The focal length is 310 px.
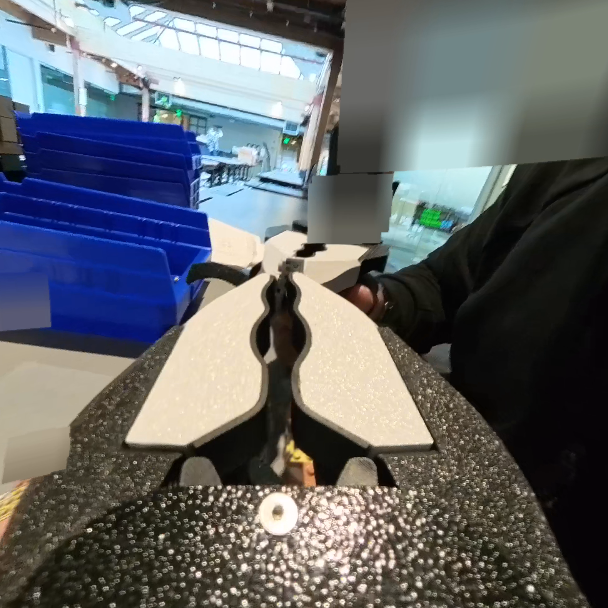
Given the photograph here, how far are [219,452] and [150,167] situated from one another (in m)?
0.63

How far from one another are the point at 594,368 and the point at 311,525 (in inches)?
9.74

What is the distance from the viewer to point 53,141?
0.51m

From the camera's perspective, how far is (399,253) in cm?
451.8

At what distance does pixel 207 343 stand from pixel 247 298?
26 mm

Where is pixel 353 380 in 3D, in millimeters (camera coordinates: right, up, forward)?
(12, -19, 79)

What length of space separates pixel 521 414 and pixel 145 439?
28.1 cm

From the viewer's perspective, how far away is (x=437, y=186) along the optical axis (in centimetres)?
420.9

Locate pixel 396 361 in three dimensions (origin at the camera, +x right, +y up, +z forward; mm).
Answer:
(24, -15, 85)

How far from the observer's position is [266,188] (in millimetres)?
3323

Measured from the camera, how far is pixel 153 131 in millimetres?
544

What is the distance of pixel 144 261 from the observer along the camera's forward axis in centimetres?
25.4

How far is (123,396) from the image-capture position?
2.74 inches

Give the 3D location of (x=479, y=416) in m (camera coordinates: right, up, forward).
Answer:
(0.038, -0.025, 0.072)

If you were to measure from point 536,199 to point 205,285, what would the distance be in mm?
399

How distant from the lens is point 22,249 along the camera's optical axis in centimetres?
23.9

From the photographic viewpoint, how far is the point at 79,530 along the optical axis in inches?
1.88

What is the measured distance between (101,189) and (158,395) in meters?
0.65
